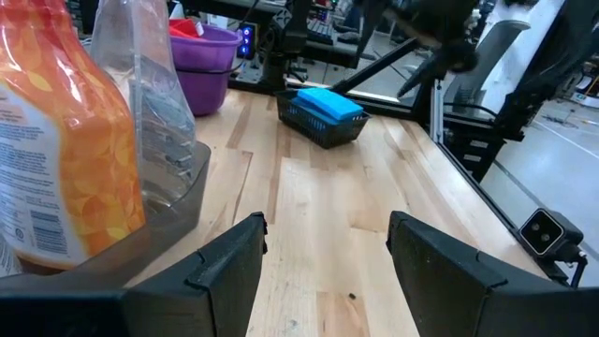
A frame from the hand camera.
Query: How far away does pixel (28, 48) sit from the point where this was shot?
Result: ~180 mm.
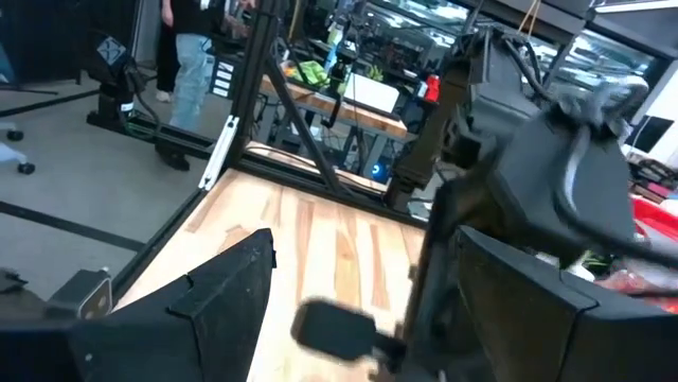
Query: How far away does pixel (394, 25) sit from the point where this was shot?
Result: ~3903 mm.
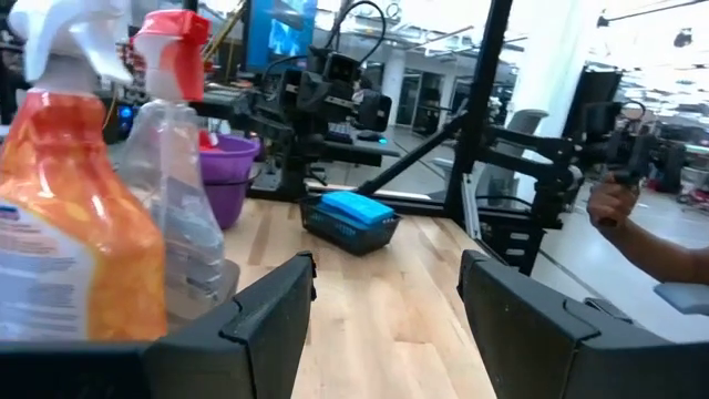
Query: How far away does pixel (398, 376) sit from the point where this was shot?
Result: ~331 mm.
